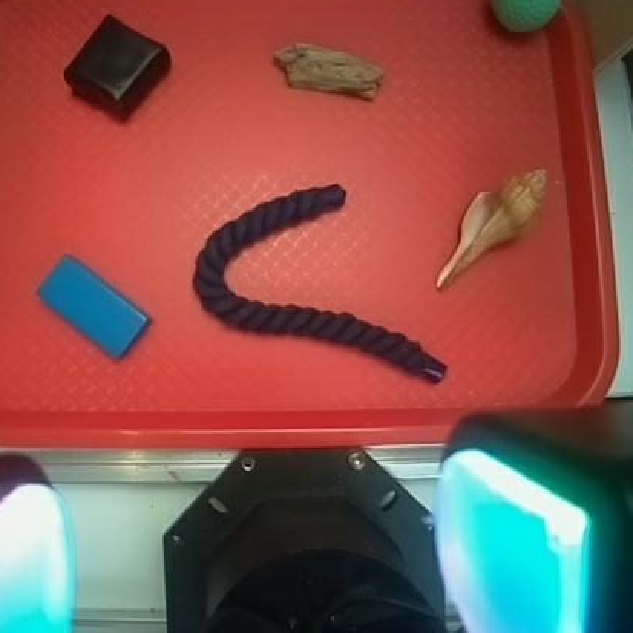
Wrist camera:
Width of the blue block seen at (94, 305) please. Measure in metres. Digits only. 0.030
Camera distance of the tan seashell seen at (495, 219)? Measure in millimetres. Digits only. 283
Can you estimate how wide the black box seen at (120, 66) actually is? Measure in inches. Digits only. 1.7
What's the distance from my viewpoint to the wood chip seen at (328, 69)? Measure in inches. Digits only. 11.4
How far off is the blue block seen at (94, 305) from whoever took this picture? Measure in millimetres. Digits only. 278
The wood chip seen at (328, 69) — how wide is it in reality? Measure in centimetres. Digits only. 2.4
